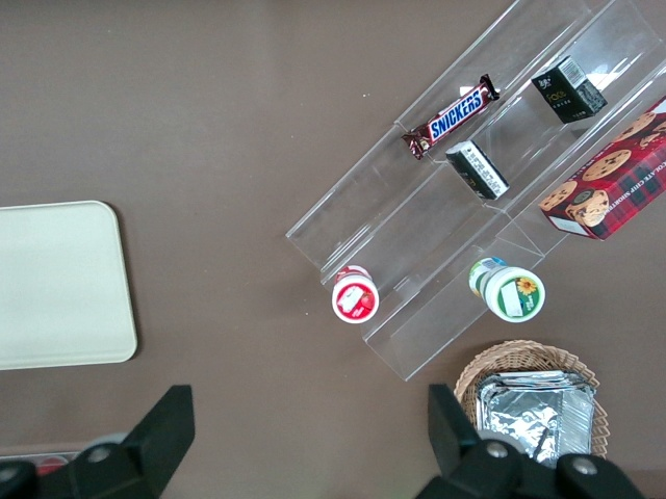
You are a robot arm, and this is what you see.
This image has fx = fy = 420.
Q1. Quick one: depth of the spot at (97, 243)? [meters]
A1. 0.62 m

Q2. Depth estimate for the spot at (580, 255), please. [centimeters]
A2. 61 cm

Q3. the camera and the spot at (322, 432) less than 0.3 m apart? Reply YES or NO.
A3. NO

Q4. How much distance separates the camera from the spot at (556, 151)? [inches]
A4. 22 in

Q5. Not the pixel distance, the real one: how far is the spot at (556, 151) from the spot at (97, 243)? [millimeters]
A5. 671 mm

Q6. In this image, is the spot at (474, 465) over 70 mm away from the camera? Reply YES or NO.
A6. YES

